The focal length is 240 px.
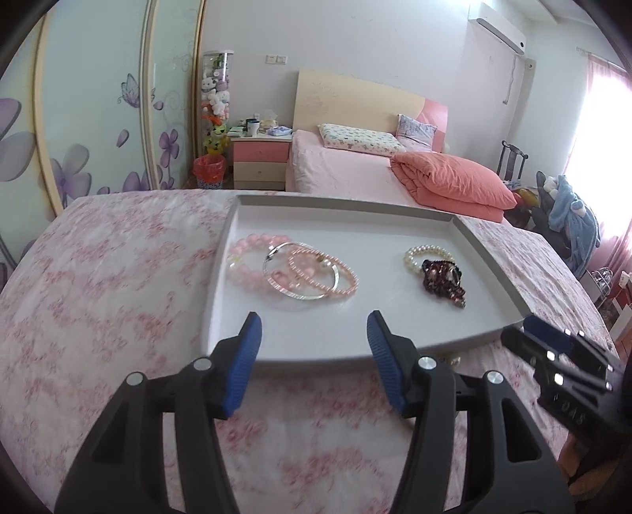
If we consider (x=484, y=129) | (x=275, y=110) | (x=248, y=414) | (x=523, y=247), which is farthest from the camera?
(x=484, y=129)

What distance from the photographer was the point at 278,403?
14.4 cm

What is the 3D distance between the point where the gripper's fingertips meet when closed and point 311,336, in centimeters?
6.5

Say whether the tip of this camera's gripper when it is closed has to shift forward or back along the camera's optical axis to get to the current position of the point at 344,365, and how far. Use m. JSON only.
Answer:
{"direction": "forward", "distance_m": 0.020}

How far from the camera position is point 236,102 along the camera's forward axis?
1691 millimetres

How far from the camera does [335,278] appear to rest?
9.43 inches

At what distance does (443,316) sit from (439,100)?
253.9cm

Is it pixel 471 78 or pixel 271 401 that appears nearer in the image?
pixel 271 401

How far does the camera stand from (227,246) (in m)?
0.227

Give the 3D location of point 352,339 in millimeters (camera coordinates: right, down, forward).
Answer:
(31, 67, 191)

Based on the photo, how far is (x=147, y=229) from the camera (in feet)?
0.853

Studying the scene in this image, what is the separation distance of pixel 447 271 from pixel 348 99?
79.83 inches

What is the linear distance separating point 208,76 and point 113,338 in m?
2.005

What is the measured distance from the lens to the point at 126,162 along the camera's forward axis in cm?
89.8

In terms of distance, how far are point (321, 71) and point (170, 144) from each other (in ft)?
4.385

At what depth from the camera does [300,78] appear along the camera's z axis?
159.3 centimetres

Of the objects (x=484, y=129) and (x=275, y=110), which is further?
(x=484, y=129)

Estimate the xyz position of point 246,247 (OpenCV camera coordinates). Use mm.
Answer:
(-72, -11, 248)

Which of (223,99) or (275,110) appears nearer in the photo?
(223,99)

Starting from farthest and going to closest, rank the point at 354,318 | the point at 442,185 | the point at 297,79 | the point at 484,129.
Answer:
the point at 484,129
the point at 297,79
the point at 442,185
the point at 354,318

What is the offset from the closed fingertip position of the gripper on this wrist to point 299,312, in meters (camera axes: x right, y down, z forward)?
(-0.013, 0.012, 0.074)

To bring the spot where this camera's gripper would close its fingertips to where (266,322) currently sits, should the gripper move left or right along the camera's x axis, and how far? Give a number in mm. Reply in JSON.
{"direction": "left", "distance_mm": 40}

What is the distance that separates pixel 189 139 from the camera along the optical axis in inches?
66.81

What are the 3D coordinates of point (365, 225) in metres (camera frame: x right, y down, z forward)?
(0.069, -0.045, 0.323)

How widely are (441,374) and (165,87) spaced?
1.806 meters

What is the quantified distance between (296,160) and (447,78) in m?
1.862

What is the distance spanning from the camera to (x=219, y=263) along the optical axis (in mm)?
202
